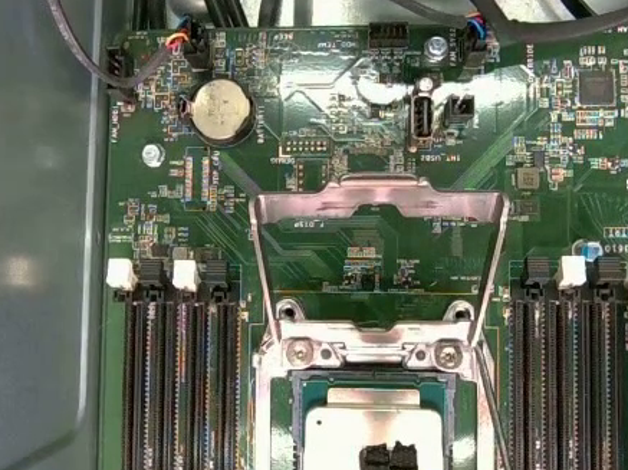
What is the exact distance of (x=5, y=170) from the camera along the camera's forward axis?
143 mm

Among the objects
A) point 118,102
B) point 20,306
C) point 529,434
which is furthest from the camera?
point 118,102

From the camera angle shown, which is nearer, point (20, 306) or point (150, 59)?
point (20, 306)

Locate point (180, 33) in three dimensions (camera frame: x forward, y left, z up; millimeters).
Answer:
(175, 41, 61)

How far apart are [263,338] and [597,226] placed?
113mm

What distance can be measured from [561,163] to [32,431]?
177 mm

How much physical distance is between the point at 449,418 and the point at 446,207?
0.250 ft

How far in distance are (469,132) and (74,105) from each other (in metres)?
0.125

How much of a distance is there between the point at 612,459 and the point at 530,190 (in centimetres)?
8.6

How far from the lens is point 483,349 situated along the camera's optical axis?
0.178 metres

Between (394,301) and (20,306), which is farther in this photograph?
(394,301)

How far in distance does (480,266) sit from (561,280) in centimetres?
2.6

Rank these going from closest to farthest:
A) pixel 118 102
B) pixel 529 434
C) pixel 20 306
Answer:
pixel 20 306, pixel 529 434, pixel 118 102

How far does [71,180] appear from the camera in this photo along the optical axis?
177 millimetres

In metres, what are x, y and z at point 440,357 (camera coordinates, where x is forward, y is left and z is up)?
(0.175, -0.039, -0.038)

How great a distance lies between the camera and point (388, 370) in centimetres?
17.6

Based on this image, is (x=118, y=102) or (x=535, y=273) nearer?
(x=535, y=273)

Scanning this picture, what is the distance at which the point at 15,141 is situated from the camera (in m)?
0.148

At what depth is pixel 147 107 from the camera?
0.196 m

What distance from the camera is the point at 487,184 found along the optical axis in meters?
0.184

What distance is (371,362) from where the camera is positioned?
0.580 feet

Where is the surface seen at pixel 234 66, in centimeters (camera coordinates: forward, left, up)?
(19.4, 2.7, 5.7)

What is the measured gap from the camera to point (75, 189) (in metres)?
0.180
